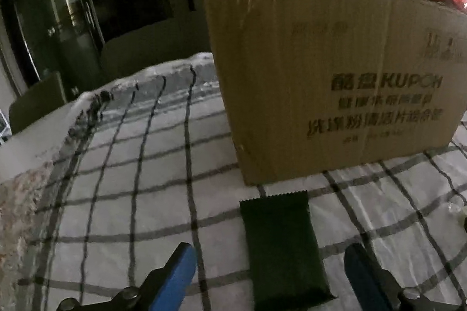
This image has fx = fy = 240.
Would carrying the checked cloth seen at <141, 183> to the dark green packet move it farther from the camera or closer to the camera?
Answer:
closer
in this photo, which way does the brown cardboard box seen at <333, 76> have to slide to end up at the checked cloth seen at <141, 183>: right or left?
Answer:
left
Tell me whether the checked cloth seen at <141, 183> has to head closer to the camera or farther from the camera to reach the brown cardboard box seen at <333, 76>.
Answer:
closer
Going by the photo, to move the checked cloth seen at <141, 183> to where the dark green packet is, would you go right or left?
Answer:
right
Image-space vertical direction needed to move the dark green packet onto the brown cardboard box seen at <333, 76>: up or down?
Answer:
up
